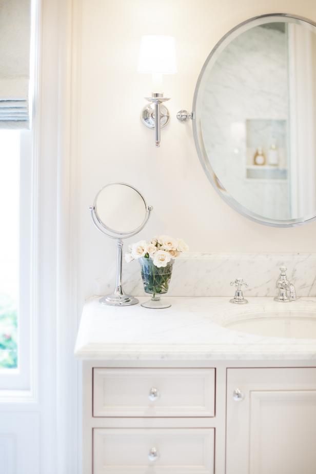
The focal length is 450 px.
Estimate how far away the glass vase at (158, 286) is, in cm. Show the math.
Endpoints: (150, 258), (150, 308)
Real size: about 16.3 cm
Size in the image = 308 - 258 = 50 px
Depth = focal length * real size / size in the image = 450 * 16.3 / 50 = 146.7 cm
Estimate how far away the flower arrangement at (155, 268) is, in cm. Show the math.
Endpoints: (158, 236), (158, 309)
Real size: about 23.1 cm
Size in the image = 309 - 236 = 73 px
Depth = focal length * real size / size in the image = 450 * 23.1 / 73 = 142.4 cm
